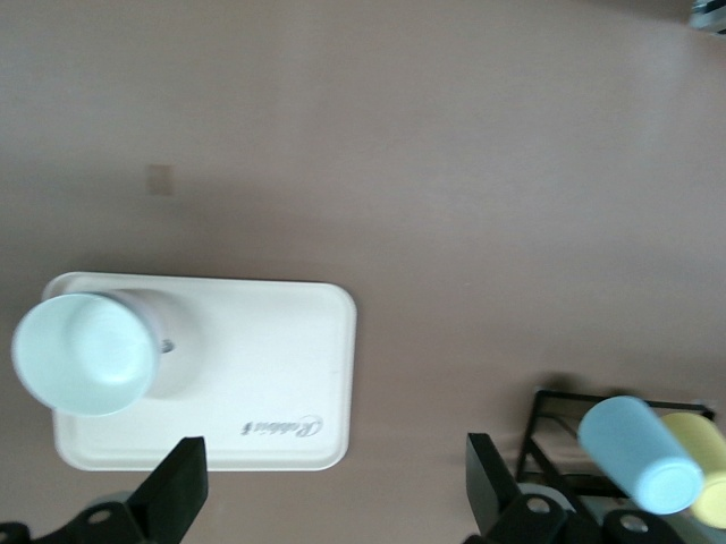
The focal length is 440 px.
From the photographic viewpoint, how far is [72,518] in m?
0.495

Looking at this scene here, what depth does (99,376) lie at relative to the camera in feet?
1.448

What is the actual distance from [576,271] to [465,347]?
0.149 m

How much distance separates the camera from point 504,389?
1.677 feet

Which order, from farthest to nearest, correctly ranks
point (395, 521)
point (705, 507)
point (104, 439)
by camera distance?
1. point (395, 521)
2. point (104, 439)
3. point (705, 507)

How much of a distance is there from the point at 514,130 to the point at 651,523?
1.366 feet

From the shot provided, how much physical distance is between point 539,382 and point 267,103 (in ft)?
1.398

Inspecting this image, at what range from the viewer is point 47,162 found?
41.2cm

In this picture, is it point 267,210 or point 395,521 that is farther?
point 395,521

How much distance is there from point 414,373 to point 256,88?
13.31 inches

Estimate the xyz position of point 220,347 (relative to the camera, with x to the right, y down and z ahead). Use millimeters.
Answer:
(-155, 75, 467)

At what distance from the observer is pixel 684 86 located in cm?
45.3

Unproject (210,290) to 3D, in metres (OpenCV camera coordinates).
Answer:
(-0.161, 0.014, 0.452)

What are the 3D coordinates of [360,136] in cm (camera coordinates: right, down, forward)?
(-0.6, -13.9, 43.4)

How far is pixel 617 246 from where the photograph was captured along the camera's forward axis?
19.09 inches

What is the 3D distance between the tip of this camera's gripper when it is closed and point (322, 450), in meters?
0.369

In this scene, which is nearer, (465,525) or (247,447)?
(247,447)

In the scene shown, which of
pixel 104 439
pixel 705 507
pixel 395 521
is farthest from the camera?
pixel 395 521

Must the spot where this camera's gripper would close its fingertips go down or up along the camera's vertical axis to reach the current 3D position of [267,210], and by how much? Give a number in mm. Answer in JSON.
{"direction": "up", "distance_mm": 129}

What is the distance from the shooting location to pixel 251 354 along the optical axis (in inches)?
18.55

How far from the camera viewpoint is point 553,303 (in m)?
0.493

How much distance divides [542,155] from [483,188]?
0.070 metres

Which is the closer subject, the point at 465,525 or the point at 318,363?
the point at 318,363

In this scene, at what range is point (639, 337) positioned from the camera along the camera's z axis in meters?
0.513

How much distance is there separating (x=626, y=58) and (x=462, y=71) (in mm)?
171

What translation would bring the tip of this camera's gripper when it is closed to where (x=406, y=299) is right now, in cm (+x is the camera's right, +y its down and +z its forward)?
(5.4, -3.8, 31.2)

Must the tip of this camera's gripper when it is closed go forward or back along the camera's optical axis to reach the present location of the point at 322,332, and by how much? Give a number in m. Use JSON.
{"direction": "forward", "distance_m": 0.309}
